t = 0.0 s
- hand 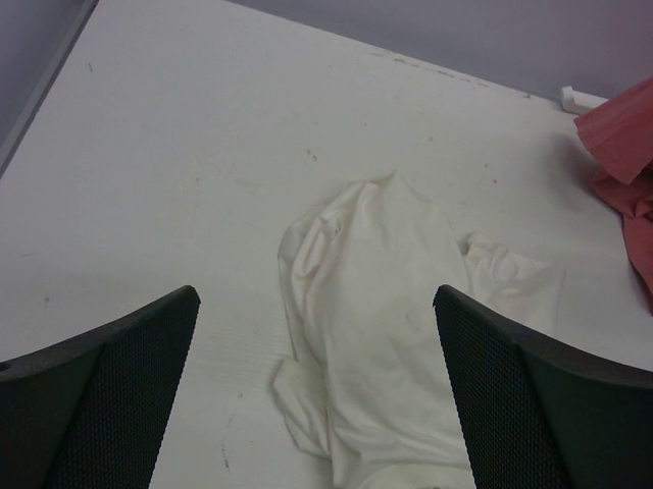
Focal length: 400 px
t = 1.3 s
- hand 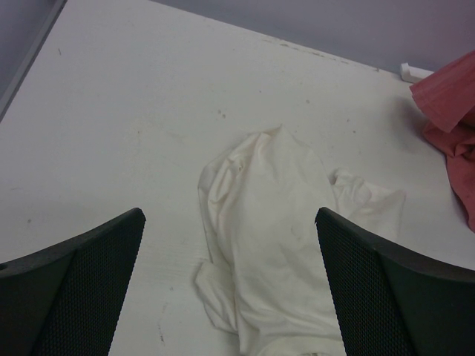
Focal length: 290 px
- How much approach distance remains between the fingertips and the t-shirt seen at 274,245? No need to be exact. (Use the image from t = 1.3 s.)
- 95 millimetres.
